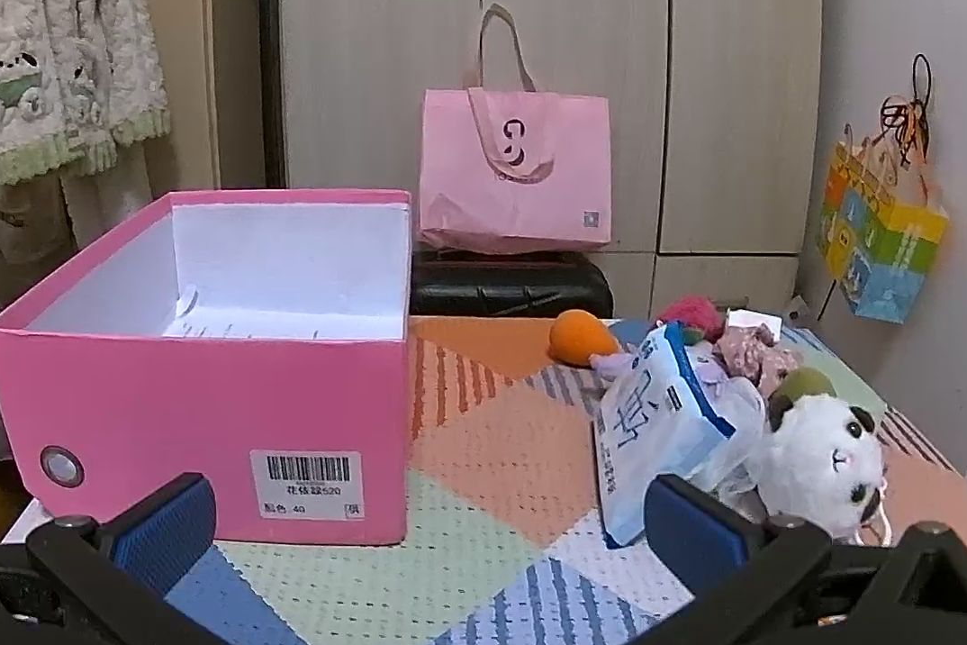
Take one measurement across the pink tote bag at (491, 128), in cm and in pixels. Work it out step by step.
Physical size ≈ 31.6 cm
Edges: (422, 128), (609, 128)
Apparent size = 609 - 422 = 187 px
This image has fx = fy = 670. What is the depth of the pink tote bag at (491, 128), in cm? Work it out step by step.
Distance = focal length · physical size / apparent size = 670 · 31.6 / 187 = 113.2 cm
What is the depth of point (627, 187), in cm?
121.8
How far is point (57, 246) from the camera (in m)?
1.327
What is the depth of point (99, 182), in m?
1.181
